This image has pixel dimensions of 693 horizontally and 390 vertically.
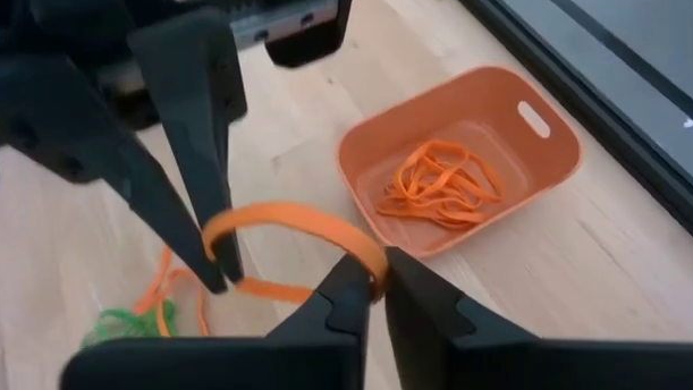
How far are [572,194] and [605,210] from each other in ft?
0.086

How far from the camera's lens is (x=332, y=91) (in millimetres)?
345

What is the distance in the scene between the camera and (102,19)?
10.8 cm

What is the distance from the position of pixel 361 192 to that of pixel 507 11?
9.00 inches

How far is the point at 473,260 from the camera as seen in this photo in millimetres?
275

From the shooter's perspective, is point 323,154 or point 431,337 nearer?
point 431,337

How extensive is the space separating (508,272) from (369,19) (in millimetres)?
280

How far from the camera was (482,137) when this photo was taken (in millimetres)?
312

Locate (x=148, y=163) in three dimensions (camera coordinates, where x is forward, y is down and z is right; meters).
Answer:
(0.108, -0.009, -0.059)

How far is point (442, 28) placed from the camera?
370mm

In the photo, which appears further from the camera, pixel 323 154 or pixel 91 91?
pixel 323 154

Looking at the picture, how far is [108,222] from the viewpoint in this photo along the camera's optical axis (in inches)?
11.83

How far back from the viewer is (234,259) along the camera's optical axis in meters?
0.110

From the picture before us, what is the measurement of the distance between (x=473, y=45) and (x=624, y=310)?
25.9 centimetres

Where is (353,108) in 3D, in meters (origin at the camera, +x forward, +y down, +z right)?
(0.336, -0.079, 0.006)

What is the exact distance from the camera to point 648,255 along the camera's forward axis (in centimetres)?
27.0

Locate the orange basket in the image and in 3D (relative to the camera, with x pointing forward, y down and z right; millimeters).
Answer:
(462, 161), at (294, -27, 92)

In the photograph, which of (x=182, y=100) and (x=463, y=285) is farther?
(x=463, y=285)
